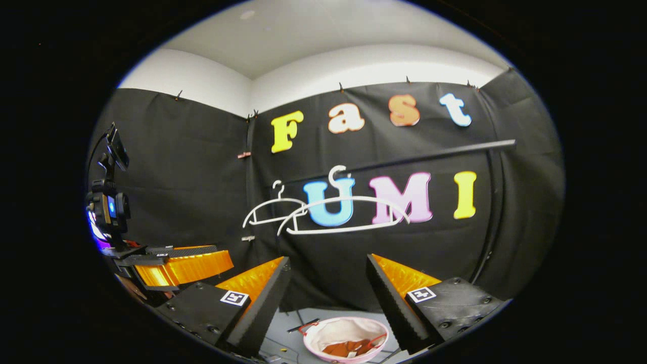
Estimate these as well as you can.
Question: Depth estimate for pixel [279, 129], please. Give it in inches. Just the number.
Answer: 41.8

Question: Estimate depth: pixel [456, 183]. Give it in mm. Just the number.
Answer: 647

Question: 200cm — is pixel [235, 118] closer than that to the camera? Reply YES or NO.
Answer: YES

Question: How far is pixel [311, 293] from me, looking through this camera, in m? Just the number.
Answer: 0.954

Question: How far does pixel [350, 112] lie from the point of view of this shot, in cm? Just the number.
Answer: 89.3

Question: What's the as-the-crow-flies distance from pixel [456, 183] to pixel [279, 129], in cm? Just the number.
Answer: 119.0

